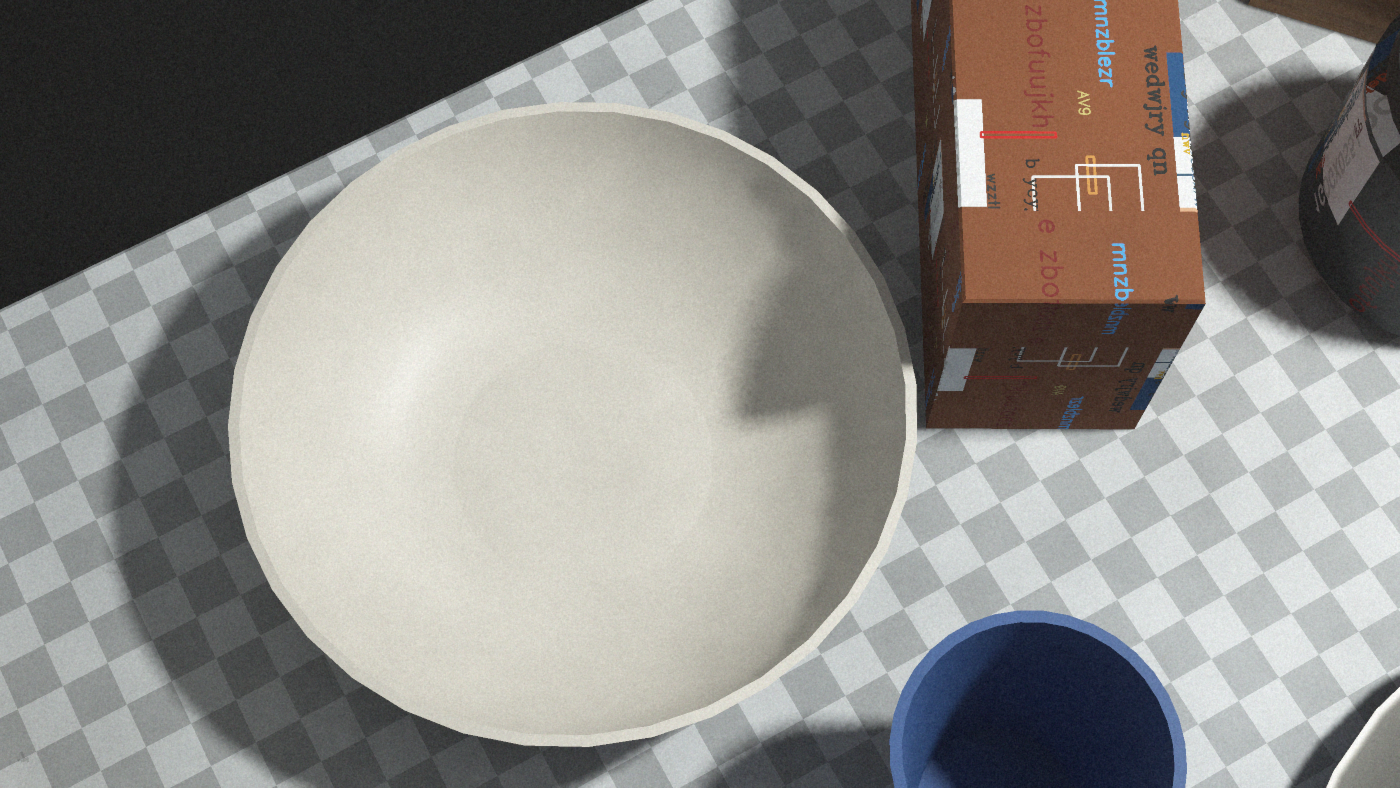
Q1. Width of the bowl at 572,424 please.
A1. 0.186 metres

